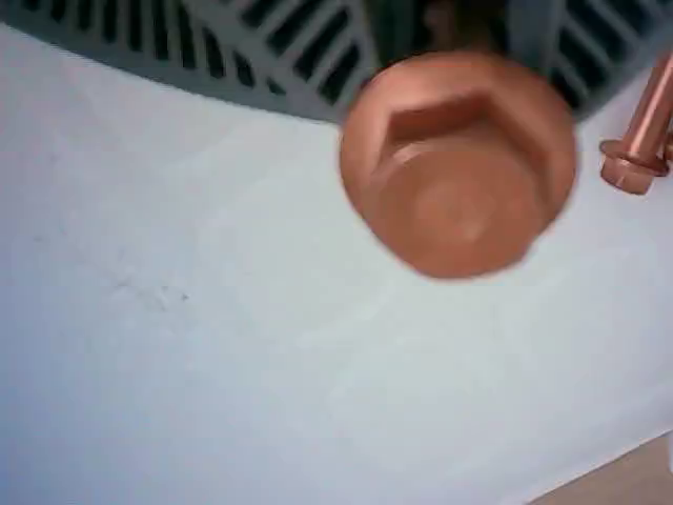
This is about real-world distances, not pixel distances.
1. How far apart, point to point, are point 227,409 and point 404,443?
9.5cm or so.
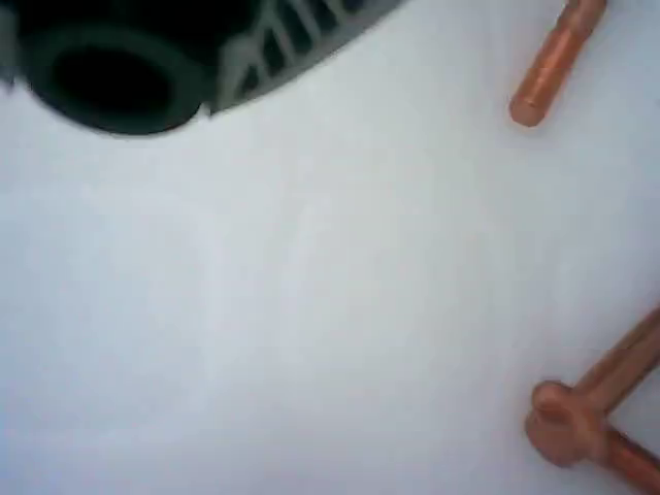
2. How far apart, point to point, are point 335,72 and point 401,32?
3.4cm or so.
